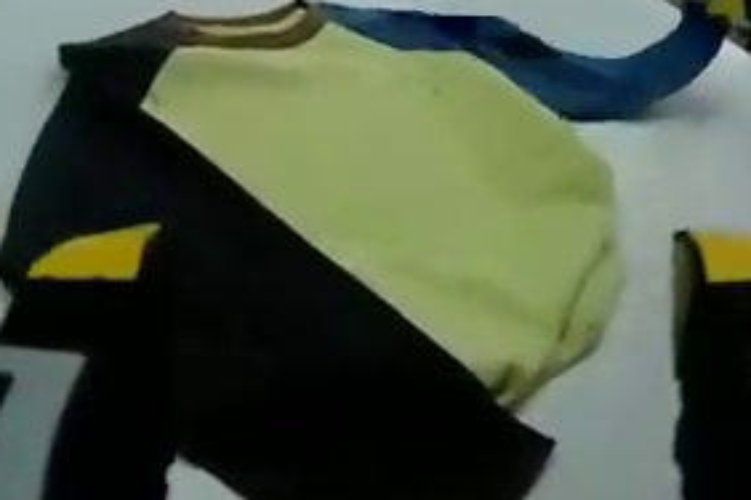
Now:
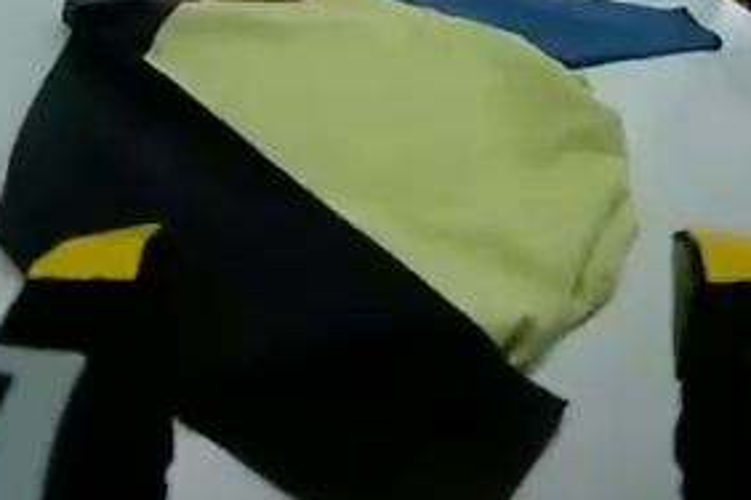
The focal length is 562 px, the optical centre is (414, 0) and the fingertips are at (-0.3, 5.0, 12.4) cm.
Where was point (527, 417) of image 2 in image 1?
[515, 454]
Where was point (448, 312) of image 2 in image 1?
[437, 354]
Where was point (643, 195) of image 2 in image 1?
[631, 245]
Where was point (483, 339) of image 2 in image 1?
[472, 380]
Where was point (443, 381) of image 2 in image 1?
[430, 421]
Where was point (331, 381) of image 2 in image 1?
[322, 418]
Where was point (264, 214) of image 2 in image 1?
[257, 259]
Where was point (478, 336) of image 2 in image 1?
[466, 377]
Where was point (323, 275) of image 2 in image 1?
[314, 318]
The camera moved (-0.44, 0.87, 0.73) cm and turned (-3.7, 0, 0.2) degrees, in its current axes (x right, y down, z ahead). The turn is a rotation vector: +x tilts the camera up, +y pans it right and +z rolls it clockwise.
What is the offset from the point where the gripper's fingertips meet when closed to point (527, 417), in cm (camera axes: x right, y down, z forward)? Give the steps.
Same point in image 1: (515, 454)
Lens distortion: too large to triangulate
Estimated depth ≈ 16.8 cm
Right of the camera ≈ 4.4 cm
Down from the camera ≈ 16.0 cm
Offset = (right, down, depth) − fingertips = (4.4, 16.0, 16.8) − (-0.3, 5.0, 12.4) = (4.7, 11.0, 4.4) cm
Is that point where the fingertips would close? no
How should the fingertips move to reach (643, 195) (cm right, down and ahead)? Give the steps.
Same point in image 1: (631, 245)
Lens distortion: too large to triangulate
Estimated depth ≈ 32.8 cm
Right of the camera ≈ 14.9 cm
Down from the camera ≈ 12.7 cm
Offset = (right, down, depth) − fingertips = (14.9, 12.7, 32.8) − (-0.3, 5.0, 12.4) = (15.2, 7.7, 20.4) cm
Is that point where the fingertips would close? no
